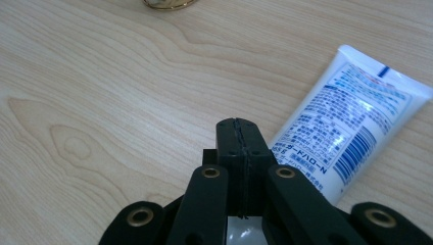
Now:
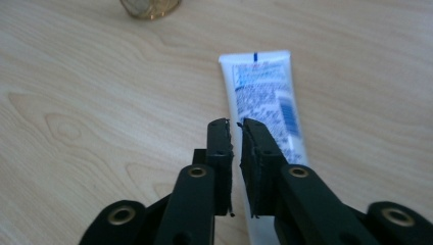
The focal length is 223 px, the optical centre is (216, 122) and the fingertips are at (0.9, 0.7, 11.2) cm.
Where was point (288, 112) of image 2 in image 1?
[360, 148]
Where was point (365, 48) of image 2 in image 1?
out of view
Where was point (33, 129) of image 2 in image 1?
[35, 144]
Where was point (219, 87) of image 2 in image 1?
[258, 97]
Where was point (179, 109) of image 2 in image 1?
[210, 125]
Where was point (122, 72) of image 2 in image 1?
[138, 76]
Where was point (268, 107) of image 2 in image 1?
[339, 126]
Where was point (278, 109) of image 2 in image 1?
[350, 137]
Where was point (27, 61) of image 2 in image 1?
[29, 60]
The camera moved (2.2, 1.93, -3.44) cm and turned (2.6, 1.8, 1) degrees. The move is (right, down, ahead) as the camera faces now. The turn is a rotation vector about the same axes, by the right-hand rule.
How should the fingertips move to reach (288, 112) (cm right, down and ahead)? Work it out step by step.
Match in image 1: (360, 148)
Lens distortion: small
Corrected for the turn = (360, 148) rotated by (-2.6, -1.8, -1) degrees = (352, 155)
Shift in x = 352 - 288 = 64 px
Pixels from centre = 352 - 216 = 136 px
Depth = (focal length * move right - pixels from centre * move ahead) / shift = (223 * 2.2 - 136 * (-3.44)) / 64 = (490.6 - (-467.84)) / 64 = 958.44 / 64 = 15.0 cm
Right of the camera = (x - centre x) * depth / focal length = (288 - 216) * 15.0 / 223 = 4.8 cm
Down from the camera = (y - centre y) * depth / focal length = (112 - 122) * 15.0 / 223 = -0.7 cm
From the fingertips = (right, down, depth) - fingertips = (4.8, -0.7, 15.0) - (0.9, 0.7, 11.2) = (3.9, -1.4, 3.8) cm
If I closed now, would that point be between the fingertips? no
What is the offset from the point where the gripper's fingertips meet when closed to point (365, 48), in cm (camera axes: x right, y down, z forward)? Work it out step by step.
Match in image 1: out of view, so can't triangulate
Estimated depth: about 19.8 cm
Right of the camera: about 13.4 cm
Down from the camera: about -6.6 cm
From the fingertips = (right, down, depth) - fingertips = (13.4, -6.6, 19.8) - (0.9, 0.7, 11.2) = (12.5, -7.3, 8.6) cm
If I closed now, would that point be between the fingertips? no
